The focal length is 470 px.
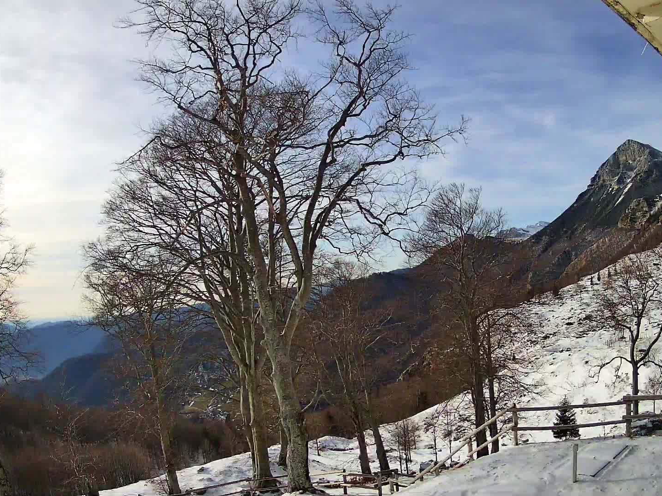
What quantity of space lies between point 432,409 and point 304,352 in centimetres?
2066

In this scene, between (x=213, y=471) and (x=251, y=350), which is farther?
(x=213, y=471)

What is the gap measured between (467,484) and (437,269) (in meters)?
10.1

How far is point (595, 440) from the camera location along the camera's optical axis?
10.2 meters

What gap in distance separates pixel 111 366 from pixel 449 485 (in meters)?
16.5

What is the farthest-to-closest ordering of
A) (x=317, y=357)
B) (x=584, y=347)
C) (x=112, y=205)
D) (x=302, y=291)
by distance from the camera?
1. (x=584, y=347)
2. (x=317, y=357)
3. (x=112, y=205)
4. (x=302, y=291)

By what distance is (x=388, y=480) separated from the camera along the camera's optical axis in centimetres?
1196

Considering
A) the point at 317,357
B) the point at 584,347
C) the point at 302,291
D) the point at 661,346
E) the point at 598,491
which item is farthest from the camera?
the point at 584,347

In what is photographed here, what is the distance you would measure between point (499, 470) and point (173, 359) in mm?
11981

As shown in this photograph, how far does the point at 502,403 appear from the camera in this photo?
19.9m

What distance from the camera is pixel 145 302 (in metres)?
10.1

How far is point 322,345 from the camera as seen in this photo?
21.9m

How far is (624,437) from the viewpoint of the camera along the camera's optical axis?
10098mm

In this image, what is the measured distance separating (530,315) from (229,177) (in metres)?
13.8

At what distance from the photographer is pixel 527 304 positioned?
59.7 feet

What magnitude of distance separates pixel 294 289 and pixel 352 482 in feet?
23.2

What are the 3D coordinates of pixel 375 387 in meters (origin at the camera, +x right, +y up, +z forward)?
(3.35, -10.36, 34.34)

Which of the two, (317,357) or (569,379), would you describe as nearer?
(317,357)

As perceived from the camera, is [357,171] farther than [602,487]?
Yes

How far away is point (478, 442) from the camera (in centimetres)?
1712

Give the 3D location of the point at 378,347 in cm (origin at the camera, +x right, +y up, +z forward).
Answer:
(292, -606, 2822)

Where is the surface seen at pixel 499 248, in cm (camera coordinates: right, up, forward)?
(653, -3, 1756)

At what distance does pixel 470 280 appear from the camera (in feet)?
56.1
